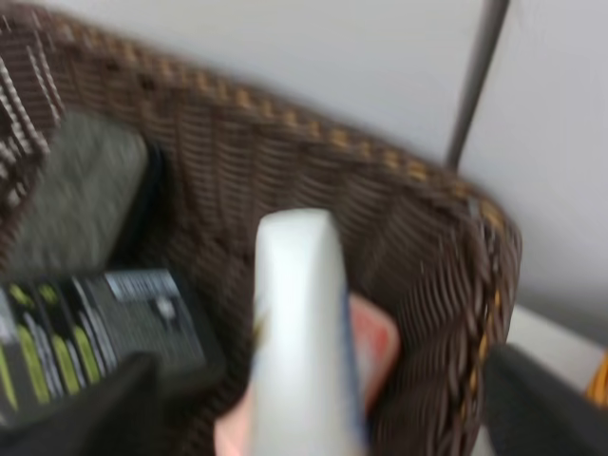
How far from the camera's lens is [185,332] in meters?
0.245

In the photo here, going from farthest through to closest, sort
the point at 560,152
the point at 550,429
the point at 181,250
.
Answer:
the point at 181,250, the point at 560,152, the point at 550,429

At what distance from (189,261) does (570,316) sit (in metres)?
0.184

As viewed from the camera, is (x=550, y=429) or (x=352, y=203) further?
(x=352, y=203)

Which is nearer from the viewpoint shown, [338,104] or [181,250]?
[338,104]

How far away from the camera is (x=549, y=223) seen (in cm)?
22.6

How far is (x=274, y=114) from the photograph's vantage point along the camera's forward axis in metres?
0.223

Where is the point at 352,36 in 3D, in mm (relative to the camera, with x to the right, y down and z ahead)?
(18, -71, 209)

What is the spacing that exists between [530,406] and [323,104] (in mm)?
167

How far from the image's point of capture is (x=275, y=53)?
0.232 meters

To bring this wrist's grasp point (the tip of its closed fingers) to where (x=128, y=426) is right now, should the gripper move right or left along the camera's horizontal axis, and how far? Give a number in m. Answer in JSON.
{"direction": "left", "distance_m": 0.035}

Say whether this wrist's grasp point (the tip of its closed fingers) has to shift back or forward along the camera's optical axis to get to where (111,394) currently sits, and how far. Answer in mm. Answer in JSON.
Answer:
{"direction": "back", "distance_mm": 23}

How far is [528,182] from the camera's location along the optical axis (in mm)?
217

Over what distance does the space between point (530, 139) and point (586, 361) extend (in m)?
0.098

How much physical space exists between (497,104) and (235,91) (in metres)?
0.099

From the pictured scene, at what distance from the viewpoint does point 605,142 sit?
19.2 cm

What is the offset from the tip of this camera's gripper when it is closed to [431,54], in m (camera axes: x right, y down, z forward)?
(0.040, -0.092, 0.080)

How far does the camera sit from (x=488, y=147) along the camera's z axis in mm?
214

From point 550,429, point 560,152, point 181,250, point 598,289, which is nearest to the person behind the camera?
point 550,429

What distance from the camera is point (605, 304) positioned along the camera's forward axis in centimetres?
24.2

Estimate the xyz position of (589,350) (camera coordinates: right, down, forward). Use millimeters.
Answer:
(118, 49, 238)

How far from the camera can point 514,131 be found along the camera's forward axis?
0.204 m

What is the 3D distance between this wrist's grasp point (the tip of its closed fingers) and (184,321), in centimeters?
14.2

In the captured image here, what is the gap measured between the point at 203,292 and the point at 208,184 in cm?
5.8

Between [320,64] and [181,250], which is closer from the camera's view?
[320,64]

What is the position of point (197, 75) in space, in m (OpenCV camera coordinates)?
(-0.043, -0.063, 0.232)

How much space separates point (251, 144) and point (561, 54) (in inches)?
4.65
